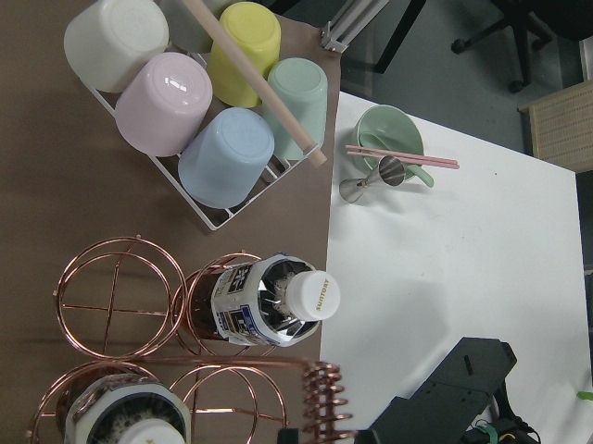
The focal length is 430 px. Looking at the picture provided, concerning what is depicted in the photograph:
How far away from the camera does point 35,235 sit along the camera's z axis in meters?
0.429

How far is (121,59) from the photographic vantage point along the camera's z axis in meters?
0.349

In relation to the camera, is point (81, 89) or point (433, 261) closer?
point (81, 89)

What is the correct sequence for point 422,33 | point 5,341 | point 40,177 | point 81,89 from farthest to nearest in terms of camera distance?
point 422,33 > point 81,89 > point 40,177 > point 5,341

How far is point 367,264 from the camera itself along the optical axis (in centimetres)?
70.7

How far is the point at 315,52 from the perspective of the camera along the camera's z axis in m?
0.595

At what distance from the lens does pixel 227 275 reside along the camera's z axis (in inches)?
14.33

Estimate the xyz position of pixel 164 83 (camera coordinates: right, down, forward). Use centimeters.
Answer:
(-10.5, -11.2, 34.2)

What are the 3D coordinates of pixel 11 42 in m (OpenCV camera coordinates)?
(-0.301, -0.193, 0.452)

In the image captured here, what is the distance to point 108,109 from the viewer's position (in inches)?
18.71

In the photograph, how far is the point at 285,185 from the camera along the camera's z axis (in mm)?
556

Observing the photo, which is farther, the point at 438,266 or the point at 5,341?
the point at 438,266

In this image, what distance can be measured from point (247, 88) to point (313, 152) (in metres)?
0.108

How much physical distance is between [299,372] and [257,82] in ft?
1.103

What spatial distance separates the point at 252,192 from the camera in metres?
0.530

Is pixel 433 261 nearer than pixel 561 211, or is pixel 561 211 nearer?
pixel 433 261

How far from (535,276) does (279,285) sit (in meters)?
0.753

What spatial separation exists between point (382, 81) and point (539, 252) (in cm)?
103.7

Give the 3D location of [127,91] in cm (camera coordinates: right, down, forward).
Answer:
(-14.2, -11.2, 36.1)

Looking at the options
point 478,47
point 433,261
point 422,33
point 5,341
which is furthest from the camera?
point 478,47

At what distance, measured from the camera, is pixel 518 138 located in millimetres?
1977

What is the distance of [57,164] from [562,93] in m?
2.029

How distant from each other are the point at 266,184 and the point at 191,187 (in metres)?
0.147
